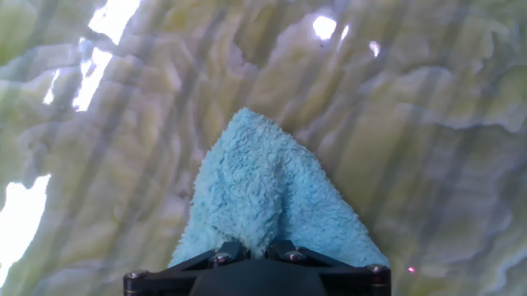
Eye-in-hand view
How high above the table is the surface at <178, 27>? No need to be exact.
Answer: Its height is 0 cm.
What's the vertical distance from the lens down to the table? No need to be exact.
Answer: It's 27 cm up.
